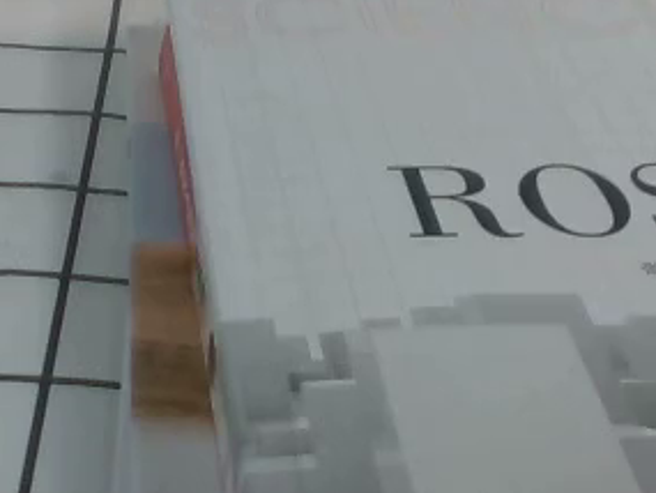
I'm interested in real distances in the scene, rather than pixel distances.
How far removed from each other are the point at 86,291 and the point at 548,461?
0.14 metres

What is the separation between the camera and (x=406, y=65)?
0.35 meters

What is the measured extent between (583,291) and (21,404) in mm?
125

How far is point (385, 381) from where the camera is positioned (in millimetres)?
256

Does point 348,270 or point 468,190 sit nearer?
point 348,270

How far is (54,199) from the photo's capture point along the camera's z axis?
14.73 inches

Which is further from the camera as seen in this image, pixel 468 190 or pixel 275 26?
pixel 275 26

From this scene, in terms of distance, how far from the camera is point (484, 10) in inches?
15.01

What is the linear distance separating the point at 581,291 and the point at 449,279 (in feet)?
0.08

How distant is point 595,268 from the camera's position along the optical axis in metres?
0.29

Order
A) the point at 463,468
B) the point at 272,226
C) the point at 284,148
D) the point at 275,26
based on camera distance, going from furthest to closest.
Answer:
1. the point at 275,26
2. the point at 284,148
3. the point at 272,226
4. the point at 463,468

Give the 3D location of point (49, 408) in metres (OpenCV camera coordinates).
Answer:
(-0.063, 0.036, 0.309)

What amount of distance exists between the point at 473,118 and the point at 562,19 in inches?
2.37

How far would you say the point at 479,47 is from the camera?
0.36 m

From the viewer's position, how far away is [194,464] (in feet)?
0.94

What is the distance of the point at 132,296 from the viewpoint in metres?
0.33

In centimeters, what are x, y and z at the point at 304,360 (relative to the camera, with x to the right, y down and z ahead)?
(-0.4, 2.1, 25.9)

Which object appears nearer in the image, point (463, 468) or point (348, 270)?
point (463, 468)

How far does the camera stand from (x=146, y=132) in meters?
0.39

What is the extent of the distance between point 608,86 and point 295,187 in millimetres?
92

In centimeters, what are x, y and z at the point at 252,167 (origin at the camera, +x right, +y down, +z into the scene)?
(-1.7, -1.8, 31.2)

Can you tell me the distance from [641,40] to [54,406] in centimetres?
17.9

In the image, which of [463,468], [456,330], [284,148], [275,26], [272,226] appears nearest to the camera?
[463,468]
